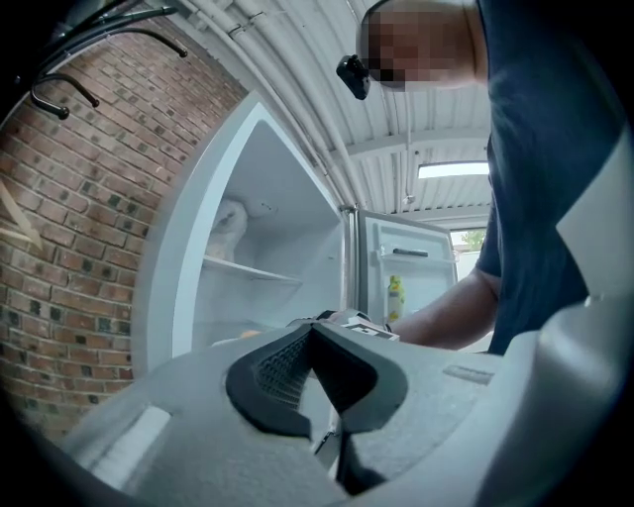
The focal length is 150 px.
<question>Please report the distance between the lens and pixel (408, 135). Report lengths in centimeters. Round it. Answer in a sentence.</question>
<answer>Pixel (408, 135) is at a depth of 115 centimeters.</answer>
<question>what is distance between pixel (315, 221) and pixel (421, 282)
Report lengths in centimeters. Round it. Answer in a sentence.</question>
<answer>A string stretched from pixel (315, 221) to pixel (421, 282) would measure 45 centimeters.</answer>
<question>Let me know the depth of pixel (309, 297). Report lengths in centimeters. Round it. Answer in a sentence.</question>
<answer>From the viewpoint of this photo, pixel (309, 297) is 52 centimeters away.</answer>
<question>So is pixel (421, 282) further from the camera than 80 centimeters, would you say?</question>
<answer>no</answer>
